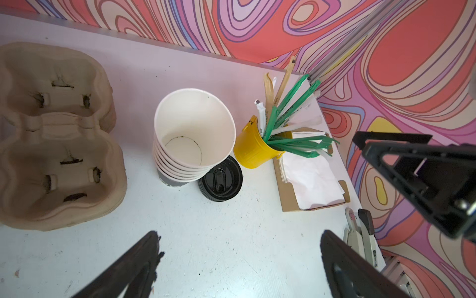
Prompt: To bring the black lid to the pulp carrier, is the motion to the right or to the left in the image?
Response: left

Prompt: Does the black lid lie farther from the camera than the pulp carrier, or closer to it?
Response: farther

